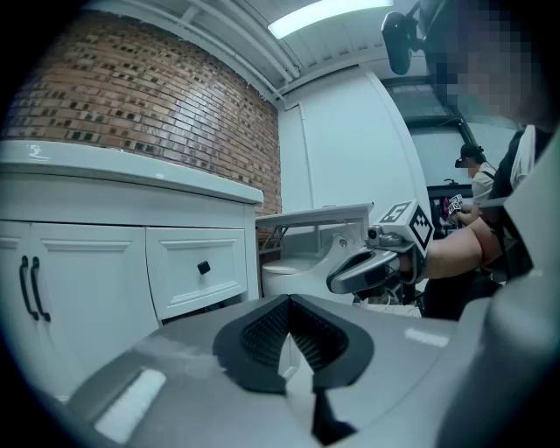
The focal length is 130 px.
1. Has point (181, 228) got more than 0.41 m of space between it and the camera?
No.
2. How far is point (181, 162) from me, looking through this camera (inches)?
25.0 in.
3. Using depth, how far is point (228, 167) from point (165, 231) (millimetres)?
803 mm.
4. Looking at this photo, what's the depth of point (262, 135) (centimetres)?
122.6 cm.
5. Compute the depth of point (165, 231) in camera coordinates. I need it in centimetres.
25.5 cm.
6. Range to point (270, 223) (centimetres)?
82.5 cm.
